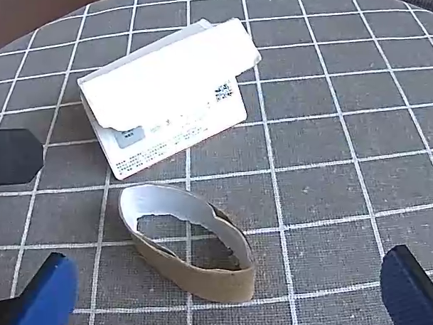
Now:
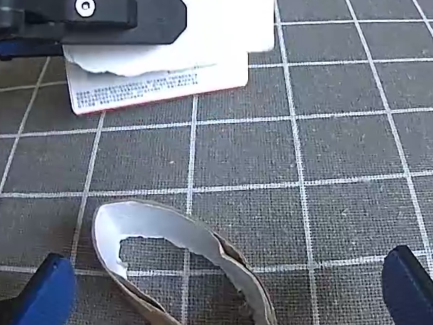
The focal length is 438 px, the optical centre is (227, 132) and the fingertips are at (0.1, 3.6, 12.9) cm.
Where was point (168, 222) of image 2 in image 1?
[175, 200]
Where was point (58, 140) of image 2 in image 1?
[80, 147]
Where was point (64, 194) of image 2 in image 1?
[89, 188]
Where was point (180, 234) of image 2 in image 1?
[183, 208]
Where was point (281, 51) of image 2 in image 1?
[254, 71]
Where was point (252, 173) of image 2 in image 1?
[235, 164]
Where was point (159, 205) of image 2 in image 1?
[166, 187]
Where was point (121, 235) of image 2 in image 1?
[138, 213]
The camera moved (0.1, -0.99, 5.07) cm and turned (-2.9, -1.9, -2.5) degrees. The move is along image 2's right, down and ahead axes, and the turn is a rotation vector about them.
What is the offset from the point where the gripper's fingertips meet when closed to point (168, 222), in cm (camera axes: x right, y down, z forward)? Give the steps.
Same point in image 1: (175, 200)
Lens distortion: small
Corrected for the turn = (175, 200) rotated by (2.9, 1.9, 2.5) degrees = (188, 175)
Shift in y = 175 − 222 = -47 px
Pixels from centre = 175 − 132 = 43 px
Depth = (focal length × move down − pixels from centre × move ahead) / shift = (438 × (-0.99) − 43 × 5.07) / (-47) = (-433.62 − 218.01) / (-47) = -651.63 / (-47) = 13.9 cm
Right of the camera = (x − centre x) × depth / focal length = (168 − 227) × 13.9 / 438 = -1.9 cm
Down from the camera = (y − centre y) × depth / focal length = (222 − 132) × 13.9 / 438 = 2.9 cm
From the fingertips = (right, down, depth) − fingertips = (-1.9, 2.9, 13.9) − (0.1, 3.6, 12.9) = (-2.0, -0.7, 1.0) cm
Between the fingers? maybe
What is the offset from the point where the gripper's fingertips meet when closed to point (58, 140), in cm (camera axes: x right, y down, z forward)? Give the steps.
Same point in image 1: (80, 147)
Lens distortion: large, but it has little effect on this depth
Corrected for the turn = (80, 147) rotated by (2.9, 1.9, 2.5) degrees = (96, 119)
Shift in x = 96 − 58 = 38 px
Pixels from centre = 96 − 227 = -131 px
Depth = (focal length × move right − pixels from centre × move ahead) / shift = (438 × 0.1 − (-131) × 5.07) / 38 = (43.8 − (-664.17)) / 38 = 707.97 / 38 = 18.6 cm
Right of the camera ≈ -7.6 cm
Down from the camera ≈ 0.4 cm
From the fingertips = (right, down, depth) − fingertips = (-7.6, 0.4, 18.6) − (0.1, 3.6, 12.9) = (-7.7, -3.2, 5.7) cm
Between the fingers? no
